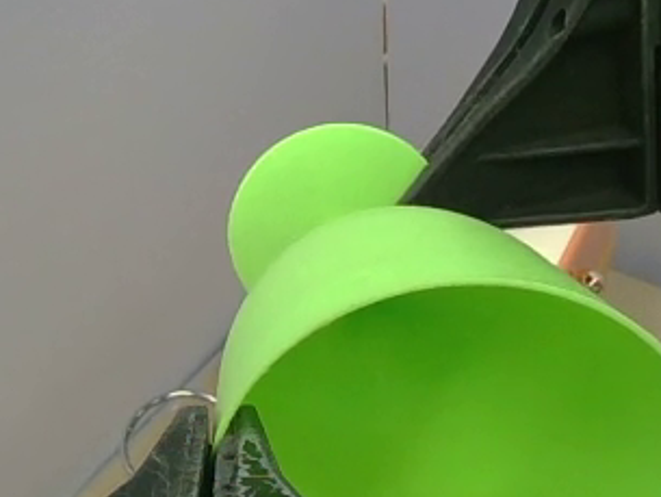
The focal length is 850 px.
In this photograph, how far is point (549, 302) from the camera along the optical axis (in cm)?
16.9

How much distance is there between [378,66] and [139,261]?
15.70 inches

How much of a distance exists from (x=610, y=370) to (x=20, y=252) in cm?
55.8

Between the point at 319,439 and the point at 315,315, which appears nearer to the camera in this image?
the point at 315,315

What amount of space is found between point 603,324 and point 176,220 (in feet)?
2.154

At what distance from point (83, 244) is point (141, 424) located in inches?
8.78

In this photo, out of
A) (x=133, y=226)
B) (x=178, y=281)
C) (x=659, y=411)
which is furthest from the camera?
(x=178, y=281)

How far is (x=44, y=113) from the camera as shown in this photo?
0.612 m

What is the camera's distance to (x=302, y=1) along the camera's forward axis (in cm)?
83.6

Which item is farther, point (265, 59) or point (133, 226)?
point (265, 59)

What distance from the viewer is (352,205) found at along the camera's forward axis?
0.934ft

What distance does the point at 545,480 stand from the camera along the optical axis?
6.81 inches

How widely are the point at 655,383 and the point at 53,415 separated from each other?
0.656 m

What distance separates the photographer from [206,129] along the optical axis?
0.774 m

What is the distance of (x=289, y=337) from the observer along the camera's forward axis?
0.418 feet

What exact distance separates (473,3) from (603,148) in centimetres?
66.5

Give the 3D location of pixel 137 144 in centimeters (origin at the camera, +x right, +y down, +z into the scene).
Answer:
(-16.3, -8.7, 70.4)

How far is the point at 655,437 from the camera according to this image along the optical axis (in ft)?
0.494

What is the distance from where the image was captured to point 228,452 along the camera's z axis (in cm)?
11.6

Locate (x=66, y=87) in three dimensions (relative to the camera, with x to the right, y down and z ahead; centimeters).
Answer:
(-19.8, -12.0, 62.3)

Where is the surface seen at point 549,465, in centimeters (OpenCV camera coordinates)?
(4.4, 4.4, 17.3)

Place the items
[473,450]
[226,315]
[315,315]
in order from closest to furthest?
[315,315] < [473,450] < [226,315]

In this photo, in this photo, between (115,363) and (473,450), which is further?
(115,363)
